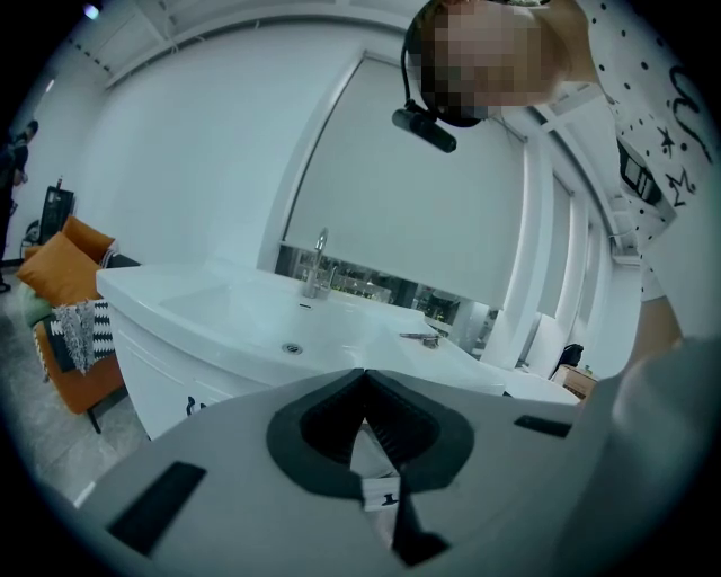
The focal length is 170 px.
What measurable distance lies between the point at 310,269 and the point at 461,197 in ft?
3.15

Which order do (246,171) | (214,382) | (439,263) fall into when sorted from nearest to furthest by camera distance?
(214,382) → (246,171) → (439,263)

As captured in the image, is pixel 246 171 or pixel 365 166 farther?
pixel 365 166

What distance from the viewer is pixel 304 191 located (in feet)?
2.53

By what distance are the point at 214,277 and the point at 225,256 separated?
178 mm

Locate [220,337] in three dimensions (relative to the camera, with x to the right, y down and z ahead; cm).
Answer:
(-20.8, 7.7, 20.8)

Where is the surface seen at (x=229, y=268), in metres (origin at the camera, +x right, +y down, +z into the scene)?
(-0.535, -0.070, 0.600)

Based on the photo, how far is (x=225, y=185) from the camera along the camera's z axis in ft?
1.89

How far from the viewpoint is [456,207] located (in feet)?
2.89

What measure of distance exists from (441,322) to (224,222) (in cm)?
173.5

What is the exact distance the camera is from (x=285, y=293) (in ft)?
1.97

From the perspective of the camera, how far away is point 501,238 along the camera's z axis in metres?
0.95

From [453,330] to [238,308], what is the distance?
1635 mm

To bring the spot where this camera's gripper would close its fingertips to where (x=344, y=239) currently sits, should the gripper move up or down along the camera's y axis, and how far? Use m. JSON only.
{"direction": "up", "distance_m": 0.285}

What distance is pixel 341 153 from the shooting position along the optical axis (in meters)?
0.76

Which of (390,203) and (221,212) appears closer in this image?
(221,212)

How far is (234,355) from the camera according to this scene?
0.20 meters

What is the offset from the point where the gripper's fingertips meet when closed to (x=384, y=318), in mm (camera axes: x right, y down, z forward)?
(93, 79, 572)

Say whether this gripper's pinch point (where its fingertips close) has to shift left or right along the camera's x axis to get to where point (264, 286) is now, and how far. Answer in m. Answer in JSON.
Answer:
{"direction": "left", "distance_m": 0.366}

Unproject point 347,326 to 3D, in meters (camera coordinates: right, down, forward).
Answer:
(-0.044, 0.143, 0.595)

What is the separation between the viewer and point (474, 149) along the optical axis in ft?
2.75

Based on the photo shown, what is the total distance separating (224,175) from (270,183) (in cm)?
24.4

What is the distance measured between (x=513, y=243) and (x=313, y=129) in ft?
4.80

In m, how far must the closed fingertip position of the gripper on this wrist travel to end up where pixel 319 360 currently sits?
0.44

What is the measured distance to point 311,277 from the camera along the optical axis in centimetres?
61.4

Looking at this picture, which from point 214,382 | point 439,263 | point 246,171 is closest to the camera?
point 214,382

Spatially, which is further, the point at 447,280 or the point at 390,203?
the point at 447,280
